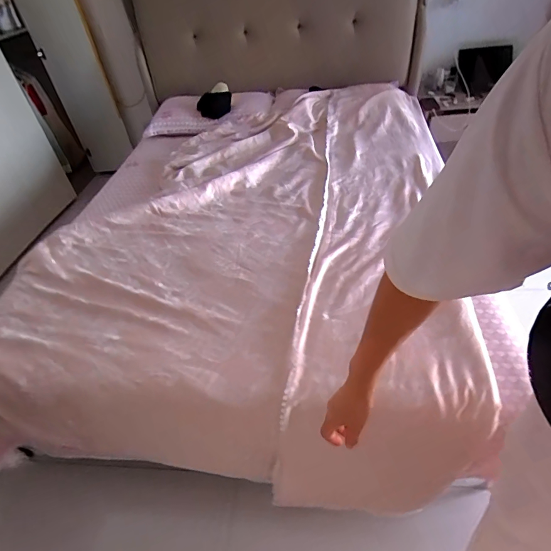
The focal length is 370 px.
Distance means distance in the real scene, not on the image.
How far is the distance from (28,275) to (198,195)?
0.561 meters

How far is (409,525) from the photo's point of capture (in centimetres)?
107.3

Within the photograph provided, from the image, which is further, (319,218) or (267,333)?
(319,218)

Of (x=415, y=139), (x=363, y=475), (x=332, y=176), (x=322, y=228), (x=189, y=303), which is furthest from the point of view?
(x=415, y=139)

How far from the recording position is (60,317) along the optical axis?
976mm

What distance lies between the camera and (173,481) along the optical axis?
5.195 ft

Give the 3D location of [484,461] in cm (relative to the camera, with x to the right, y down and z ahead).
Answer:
(47.3, 42.0, 82.8)

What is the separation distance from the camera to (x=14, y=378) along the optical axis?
857 millimetres

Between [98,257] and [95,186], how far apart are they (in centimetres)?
75.9

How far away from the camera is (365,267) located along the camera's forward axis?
3.388ft

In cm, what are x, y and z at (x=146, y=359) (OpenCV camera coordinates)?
(-30.6, 19.9, 87.0)

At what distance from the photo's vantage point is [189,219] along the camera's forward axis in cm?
122.9

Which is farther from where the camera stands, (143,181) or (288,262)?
(143,181)

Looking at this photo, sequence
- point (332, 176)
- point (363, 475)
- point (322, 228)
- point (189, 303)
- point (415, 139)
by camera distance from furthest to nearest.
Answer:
point (415, 139), point (332, 176), point (322, 228), point (189, 303), point (363, 475)

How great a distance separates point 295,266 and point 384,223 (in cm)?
33.4

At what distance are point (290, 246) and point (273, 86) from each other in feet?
2.959

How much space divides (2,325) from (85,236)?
34.8 centimetres

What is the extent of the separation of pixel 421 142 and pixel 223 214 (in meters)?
0.864

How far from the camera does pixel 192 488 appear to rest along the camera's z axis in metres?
1.563

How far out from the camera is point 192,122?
1.451 m

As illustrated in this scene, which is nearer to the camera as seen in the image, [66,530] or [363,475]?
[363,475]

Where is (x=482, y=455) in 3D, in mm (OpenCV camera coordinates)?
(461, 402, 817)

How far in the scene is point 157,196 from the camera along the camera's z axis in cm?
122.8
